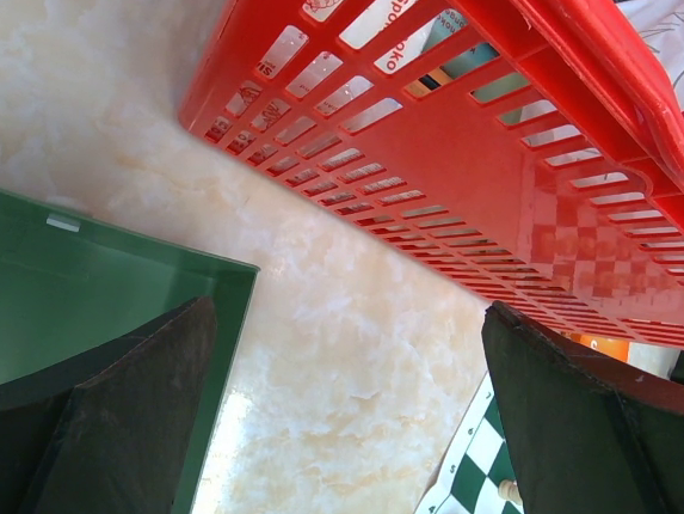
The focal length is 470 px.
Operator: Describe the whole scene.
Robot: A red plastic basket holding various items sits at the upper right of a pale, marbled surface, with part of an empty green tray or box at the left. Two dark gripper fingers reach in from the lower edges. Part of a green and white checkered board or mat shows at the lower right.
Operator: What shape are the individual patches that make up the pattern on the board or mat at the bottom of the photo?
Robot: The patches are squares.
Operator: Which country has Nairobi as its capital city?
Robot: Nairobi is the capital city of Kenya.
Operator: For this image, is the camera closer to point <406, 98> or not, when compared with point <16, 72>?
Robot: Yes.
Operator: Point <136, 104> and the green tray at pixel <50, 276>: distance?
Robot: 4.4 inches.
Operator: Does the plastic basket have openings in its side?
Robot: Yes, it does.
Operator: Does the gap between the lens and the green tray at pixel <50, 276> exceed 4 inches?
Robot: Yes.
